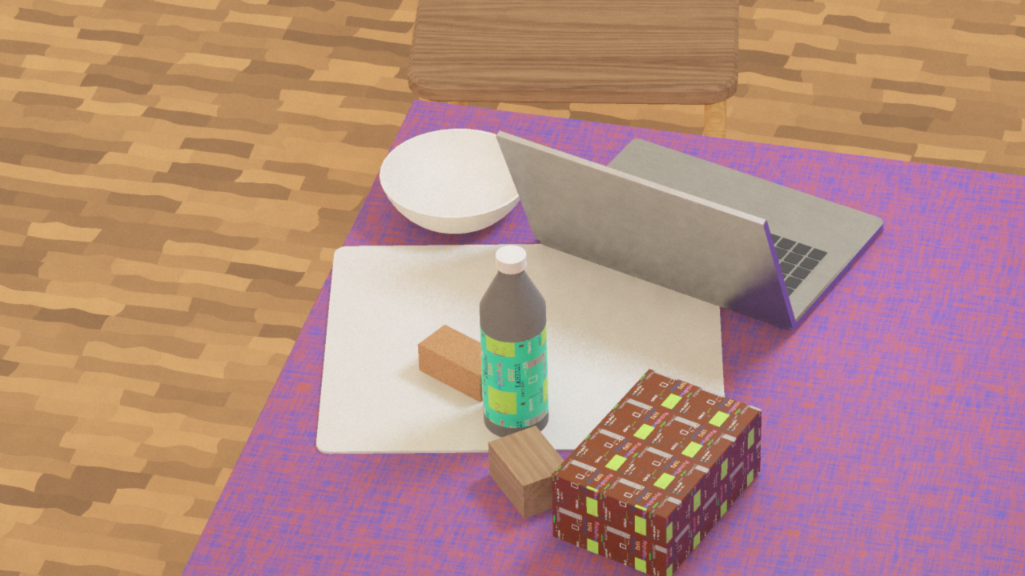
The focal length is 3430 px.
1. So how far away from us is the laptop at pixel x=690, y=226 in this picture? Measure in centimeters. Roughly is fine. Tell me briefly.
Approximately 351 centimeters.
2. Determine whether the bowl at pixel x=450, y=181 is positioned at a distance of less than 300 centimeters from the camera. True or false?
False
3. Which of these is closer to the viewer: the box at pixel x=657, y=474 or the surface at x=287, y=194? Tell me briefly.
The box at pixel x=657, y=474, I think.
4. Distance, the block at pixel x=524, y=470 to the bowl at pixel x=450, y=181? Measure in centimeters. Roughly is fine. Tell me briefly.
Looks like 54 centimeters.
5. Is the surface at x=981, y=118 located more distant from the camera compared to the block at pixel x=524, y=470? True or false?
True
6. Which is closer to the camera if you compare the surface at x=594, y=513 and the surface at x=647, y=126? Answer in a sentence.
The surface at x=594, y=513 sits closer.
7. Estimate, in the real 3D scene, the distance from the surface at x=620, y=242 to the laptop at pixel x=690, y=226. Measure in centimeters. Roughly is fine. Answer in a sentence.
It's about 13 centimeters.
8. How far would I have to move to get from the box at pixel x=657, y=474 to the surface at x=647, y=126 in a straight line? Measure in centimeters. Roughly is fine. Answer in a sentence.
The distance is about 200 centimeters.
